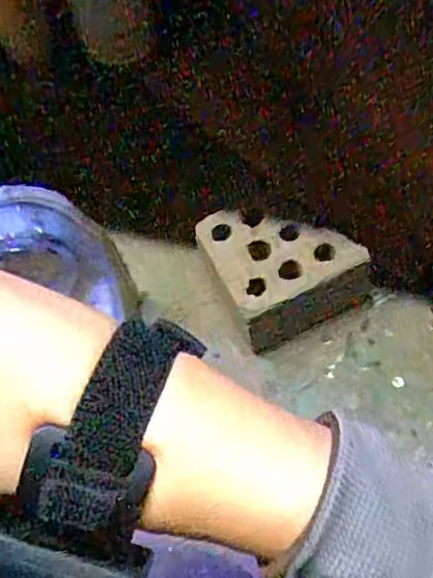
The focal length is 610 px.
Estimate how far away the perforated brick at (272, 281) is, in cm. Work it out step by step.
Edges: (238, 312), (366, 247)
Actual size ≈ 12.8 cm
Size in the image = √((366 - 238)² + (312 - 247)²) = 144 px
Distance = focal length × actual size / size in the image = 610 × 12.8 / 144 = 54.2 cm
